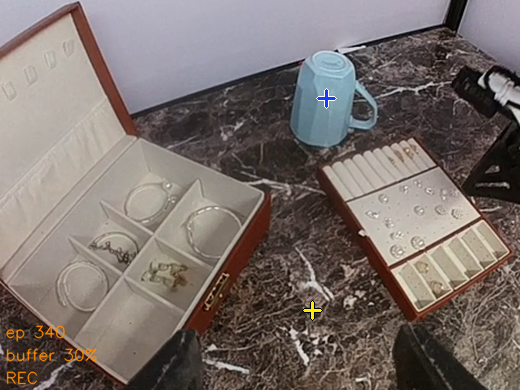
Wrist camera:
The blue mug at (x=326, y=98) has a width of 102 mm.
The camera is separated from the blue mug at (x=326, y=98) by 462 mm.
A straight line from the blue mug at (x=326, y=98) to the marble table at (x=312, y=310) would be 246 mm long.
